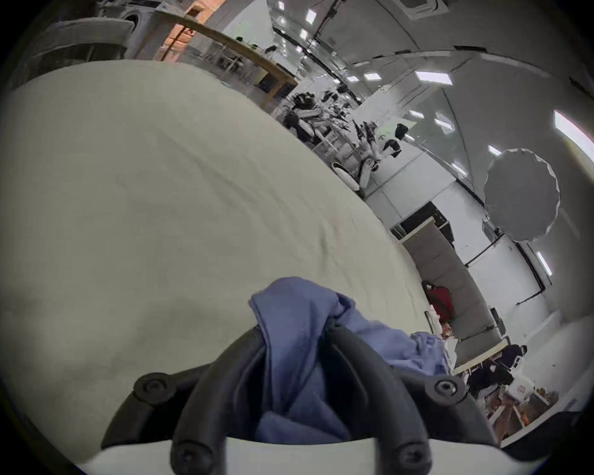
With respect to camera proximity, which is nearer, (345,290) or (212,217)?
(212,217)

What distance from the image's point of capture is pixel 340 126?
13.331ft

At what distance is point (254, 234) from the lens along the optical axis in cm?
22.2

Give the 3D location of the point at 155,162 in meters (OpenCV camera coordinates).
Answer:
(-0.169, -0.088, 0.164)

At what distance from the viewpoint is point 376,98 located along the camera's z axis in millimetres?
4329

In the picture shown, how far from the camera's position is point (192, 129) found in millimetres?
259

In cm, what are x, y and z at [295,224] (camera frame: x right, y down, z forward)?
(-0.3, -2.2, 31.0)

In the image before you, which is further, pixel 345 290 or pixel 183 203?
pixel 345 290

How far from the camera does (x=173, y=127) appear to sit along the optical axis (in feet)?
0.729

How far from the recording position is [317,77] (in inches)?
230.53

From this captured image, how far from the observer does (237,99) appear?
61.7 cm

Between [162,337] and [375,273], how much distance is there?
0.482 m

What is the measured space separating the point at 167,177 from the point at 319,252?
24.9cm

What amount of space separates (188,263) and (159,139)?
194mm

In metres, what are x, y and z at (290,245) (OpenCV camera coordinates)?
(-0.010, 0.012, 0.261)

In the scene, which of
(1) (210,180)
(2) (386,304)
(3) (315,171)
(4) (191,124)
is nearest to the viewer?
(1) (210,180)

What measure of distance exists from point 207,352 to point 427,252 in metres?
1.555

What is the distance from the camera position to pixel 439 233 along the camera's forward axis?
1.190 m

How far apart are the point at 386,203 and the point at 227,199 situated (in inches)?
136.66

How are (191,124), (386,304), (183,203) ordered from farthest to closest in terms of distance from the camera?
(386,304)
(191,124)
(183,203)

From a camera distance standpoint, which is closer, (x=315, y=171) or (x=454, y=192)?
(x=315, y=171)

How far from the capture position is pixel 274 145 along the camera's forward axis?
527 millimetres

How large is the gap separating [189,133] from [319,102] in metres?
3.733
